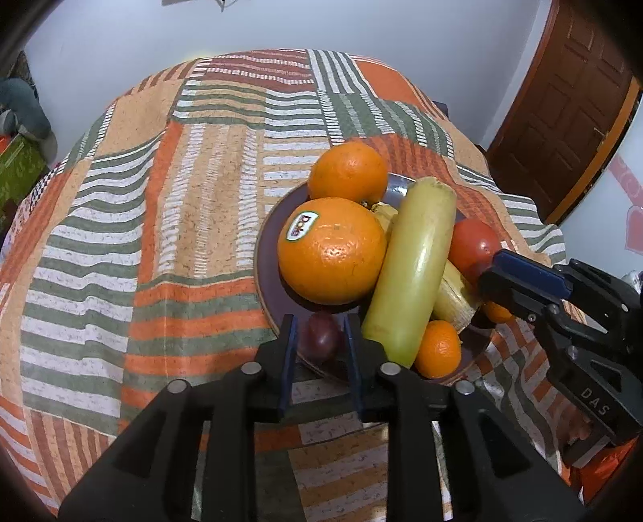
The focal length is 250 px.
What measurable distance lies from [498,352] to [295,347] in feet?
0.511

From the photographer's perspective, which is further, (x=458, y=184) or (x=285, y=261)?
(x=458, y=184)

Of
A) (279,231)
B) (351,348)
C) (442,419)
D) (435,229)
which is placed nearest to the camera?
(442,419)

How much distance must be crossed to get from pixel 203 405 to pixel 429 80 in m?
1.668

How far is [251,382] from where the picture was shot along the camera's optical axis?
2.80 inches

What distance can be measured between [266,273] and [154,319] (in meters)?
0.084

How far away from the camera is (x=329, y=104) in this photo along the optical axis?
0.303 metres

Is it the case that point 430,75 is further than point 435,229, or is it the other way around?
point 430,75

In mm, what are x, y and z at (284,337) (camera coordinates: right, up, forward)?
(-16, -33, 100)

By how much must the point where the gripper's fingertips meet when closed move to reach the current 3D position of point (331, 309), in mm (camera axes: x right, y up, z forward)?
(6, 3, 23)

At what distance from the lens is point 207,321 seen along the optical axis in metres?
0.139

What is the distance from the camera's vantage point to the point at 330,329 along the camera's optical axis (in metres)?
0.120

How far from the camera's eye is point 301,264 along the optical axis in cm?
13.0

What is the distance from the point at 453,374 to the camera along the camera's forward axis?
12.8cm

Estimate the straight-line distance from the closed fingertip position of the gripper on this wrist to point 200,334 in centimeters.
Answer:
7.6

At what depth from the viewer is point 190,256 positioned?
0.522 ft

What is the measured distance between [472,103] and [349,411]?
2.016 m

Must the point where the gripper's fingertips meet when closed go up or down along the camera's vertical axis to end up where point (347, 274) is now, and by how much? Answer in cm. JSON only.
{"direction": "up", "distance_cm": 2.7}

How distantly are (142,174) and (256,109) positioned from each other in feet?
0.539

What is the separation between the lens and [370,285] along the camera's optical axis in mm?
136

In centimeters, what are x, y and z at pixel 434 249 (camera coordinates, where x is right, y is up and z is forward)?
(5.7, 0.5, 11.8)

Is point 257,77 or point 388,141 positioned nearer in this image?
point 388,141

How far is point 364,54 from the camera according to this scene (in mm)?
905

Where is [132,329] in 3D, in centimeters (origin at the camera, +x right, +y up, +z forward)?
(-13.5, -5.0, 13.1)

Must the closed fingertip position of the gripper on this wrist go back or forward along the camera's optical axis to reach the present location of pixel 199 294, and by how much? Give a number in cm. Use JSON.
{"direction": "forward", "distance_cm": 1.9}

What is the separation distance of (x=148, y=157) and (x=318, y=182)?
0.187 metres

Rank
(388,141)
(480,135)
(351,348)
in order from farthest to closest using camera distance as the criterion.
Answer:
(480,135)
(388,141)
(351,348)
